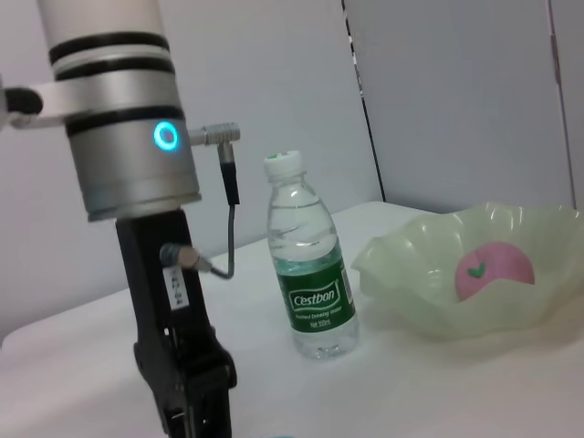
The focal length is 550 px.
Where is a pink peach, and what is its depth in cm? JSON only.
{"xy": [495, 270], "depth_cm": 46.8}
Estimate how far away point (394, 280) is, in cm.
54.1
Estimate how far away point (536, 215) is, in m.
0.55
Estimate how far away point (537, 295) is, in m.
0.40
